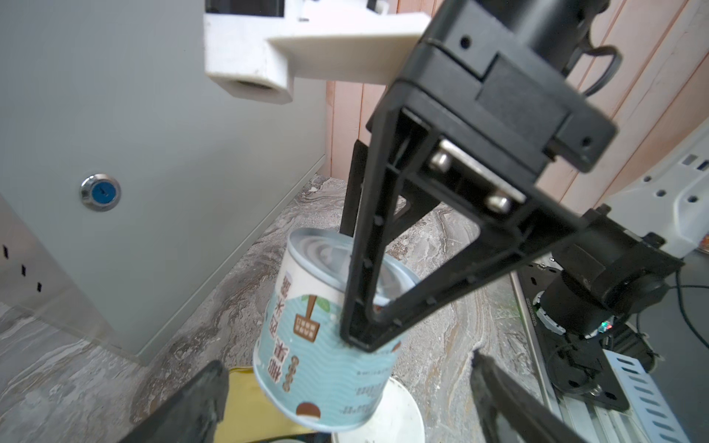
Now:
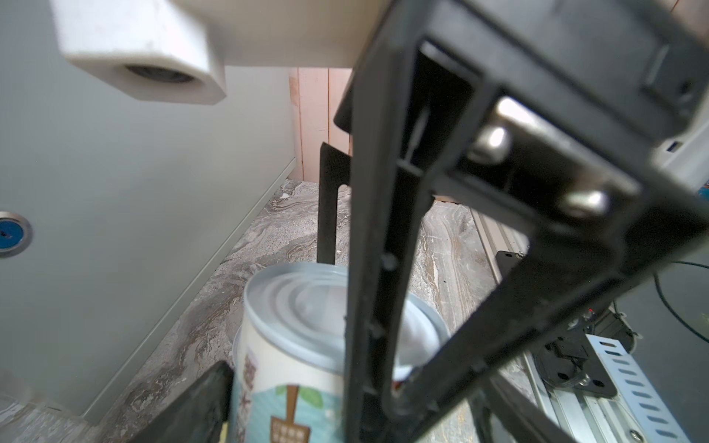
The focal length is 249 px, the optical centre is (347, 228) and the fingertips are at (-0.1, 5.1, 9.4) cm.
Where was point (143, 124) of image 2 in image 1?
[206, 112]
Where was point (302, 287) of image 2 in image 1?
[326, 246]
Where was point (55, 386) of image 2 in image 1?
[122, 321]
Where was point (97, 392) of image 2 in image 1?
[149, 337]
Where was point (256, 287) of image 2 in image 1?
[295, 236]
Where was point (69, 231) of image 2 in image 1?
[145, 195]
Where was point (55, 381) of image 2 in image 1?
[122, 320]
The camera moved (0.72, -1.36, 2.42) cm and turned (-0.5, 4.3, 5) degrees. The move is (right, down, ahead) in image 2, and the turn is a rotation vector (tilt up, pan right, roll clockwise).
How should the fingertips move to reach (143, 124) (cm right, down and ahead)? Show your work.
Same point in image 1: (206, 112)
Lens distortion: small
Corrected for the turn = (206, 112) rotated by (0.5, -4.3, -5) degrees = (169, 118)
Parallax in x = 169 - 143 = 26 px
Pixels from centre = 169 - 347 = -178 px
Depth = (focal length × move right - pixels from centre × move ahead) / parallax = (249 × 0.72 - (-178) × 2.42) / 26 = (179.28 - (-430.76)) / 26 = 610.04 / 26 = 23.5 cm
Right of the camera ≈ -19.3 cm
Down from the camera ≈ -9.2 cm
From the fingertips = (right, down, depth) - fingertips = (-19.3, -9.2, 23.5) - (-0.1, 5.1, 9.4) = (-19.2, -14.3, 14.1) cm
Would the fingertips close on that exact spot? no
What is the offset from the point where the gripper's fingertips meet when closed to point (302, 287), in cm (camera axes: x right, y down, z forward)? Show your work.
Same point in image 1: (326, 246)
Lens distortion: small, but non-square pixels can throw off triangulation
Estimated depth ≈ 9.9 cm
Right of the camera = (x - centre x) × depth / focal length = (302 - 347) × 9.9 / 249 = -1.8 cm
Down from the camera = (y - centre y) × depth / focal length = (287 - 228) × 9.9 / 249 = 2.3 cm
From the fingertips = (right, down, depth) - fingertips = (-1.8, 2.3, 9.9) - (-0.1, 5.1, 9.4) = (-1.7, -2.8, 0.5) cm
Would the fingertips close on that exact spot? no
